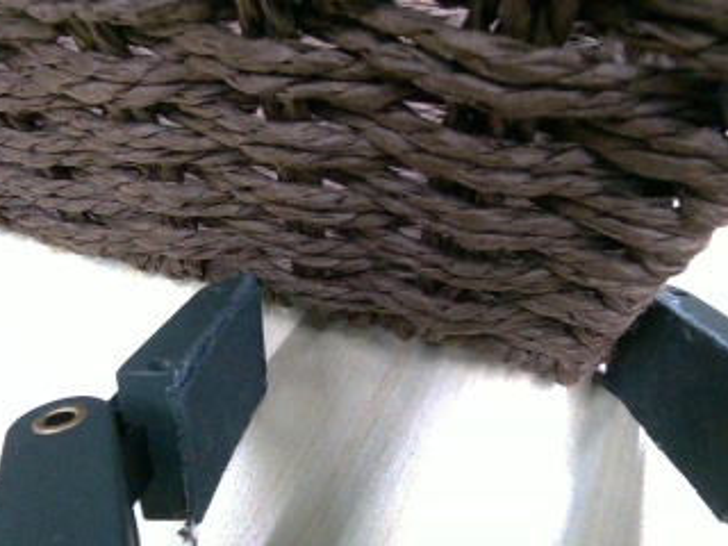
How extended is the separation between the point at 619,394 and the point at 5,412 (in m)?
0.118

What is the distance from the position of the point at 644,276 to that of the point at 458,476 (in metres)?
0.055

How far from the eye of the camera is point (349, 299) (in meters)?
0.093

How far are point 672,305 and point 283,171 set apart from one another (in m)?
0.060

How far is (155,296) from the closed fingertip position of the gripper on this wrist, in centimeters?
6.3

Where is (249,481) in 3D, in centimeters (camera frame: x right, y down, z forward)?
(-2.2, 4.0, 9.6)

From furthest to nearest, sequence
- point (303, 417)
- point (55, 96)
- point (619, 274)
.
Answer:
point (303, 417), point (55, 96), point (619, 274)

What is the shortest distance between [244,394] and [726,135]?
68 mm

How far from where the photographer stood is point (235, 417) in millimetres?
72

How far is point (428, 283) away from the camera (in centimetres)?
8.4

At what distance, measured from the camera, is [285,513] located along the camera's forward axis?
92mm

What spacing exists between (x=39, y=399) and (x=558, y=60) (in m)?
0.109

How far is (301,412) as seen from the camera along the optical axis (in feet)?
0.333

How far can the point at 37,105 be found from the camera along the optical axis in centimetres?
8.2

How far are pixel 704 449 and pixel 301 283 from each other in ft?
0.224

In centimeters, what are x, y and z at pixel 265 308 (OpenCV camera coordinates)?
(-2.1, 0.7, 10.5)

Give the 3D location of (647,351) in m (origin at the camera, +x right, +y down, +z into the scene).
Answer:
(0.043, 0.012, 0.072)

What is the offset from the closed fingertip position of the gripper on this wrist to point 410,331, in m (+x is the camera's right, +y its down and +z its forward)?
(-0.007, 0.004, -0.012)

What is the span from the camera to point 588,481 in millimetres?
92

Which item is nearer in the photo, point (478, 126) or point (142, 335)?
point (478, 126)

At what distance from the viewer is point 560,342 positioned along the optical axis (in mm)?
80

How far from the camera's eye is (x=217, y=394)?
0.214ft

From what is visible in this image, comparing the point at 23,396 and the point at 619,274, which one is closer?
the point at 619,274

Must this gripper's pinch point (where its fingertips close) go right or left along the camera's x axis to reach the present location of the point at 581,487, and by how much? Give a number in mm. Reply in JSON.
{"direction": "right", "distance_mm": 25}

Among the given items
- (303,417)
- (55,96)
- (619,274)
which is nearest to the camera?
(619,274)

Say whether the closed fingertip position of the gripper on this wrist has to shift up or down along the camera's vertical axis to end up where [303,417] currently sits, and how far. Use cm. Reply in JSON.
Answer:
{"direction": "down", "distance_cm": 2.2}
